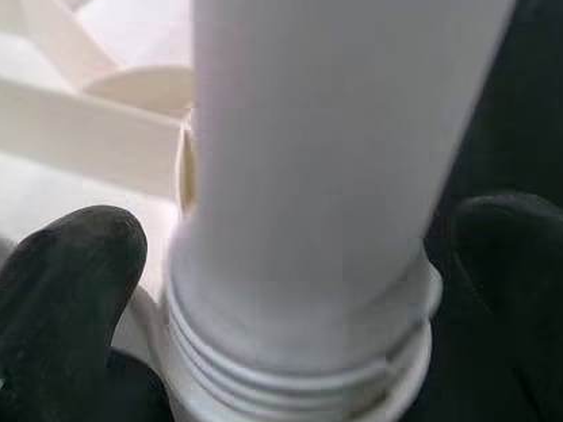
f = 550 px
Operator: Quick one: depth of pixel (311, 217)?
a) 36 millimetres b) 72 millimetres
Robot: b)
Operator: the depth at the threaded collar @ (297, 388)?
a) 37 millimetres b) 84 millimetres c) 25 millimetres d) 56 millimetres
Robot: b)
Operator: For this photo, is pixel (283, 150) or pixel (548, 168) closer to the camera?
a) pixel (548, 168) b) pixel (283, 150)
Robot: b)
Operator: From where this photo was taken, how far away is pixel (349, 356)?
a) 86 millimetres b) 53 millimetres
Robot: a)
